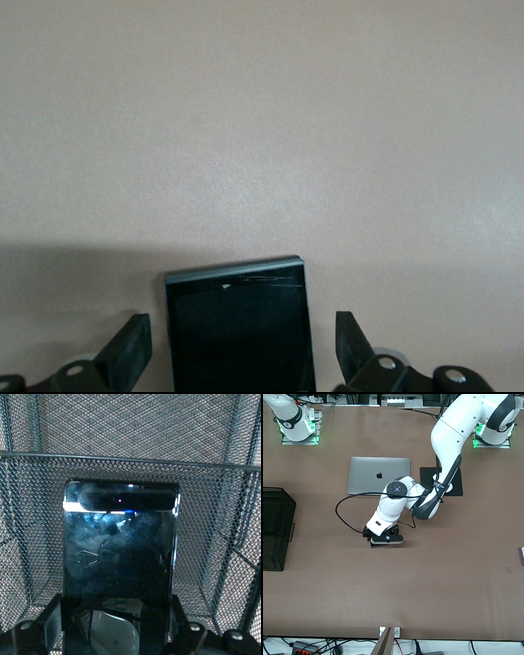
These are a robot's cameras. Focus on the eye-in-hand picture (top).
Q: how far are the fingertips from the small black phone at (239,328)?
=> 0.5 cm.
